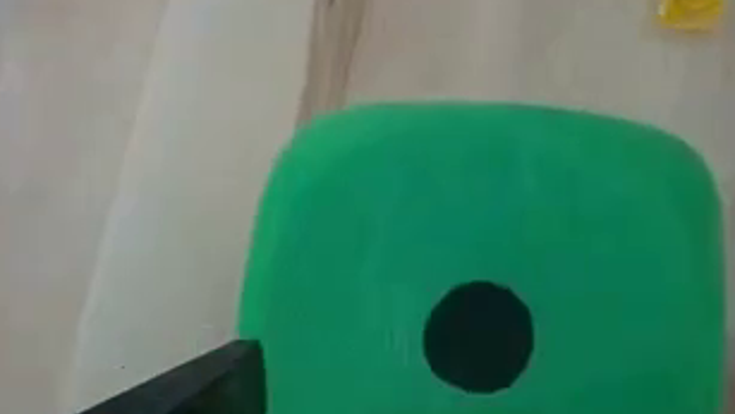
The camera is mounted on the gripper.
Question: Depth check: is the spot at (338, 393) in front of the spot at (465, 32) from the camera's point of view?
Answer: Yes

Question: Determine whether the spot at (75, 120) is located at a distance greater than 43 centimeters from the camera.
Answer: No

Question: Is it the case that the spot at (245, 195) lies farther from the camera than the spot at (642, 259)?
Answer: Yes

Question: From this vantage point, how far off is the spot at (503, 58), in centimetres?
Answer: 20.4

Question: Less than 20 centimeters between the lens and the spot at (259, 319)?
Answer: Yes

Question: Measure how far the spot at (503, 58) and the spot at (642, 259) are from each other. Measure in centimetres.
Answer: 10.1

